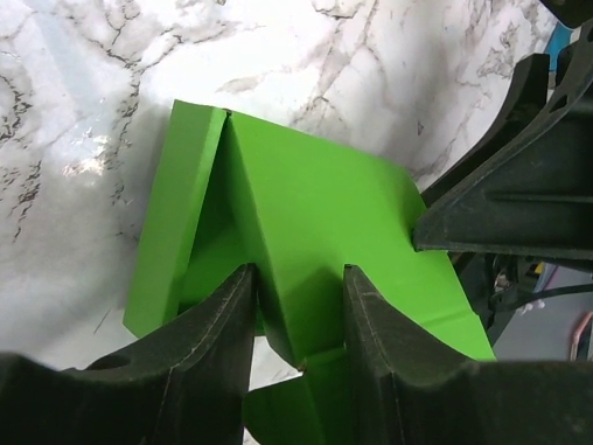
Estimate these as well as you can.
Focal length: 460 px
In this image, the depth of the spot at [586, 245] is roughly 18.3 cm.
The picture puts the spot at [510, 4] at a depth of 33.3 cm.
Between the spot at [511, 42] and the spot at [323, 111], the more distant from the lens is the spot at [511, 42].
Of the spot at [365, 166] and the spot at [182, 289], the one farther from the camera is the spot at [365, 166].
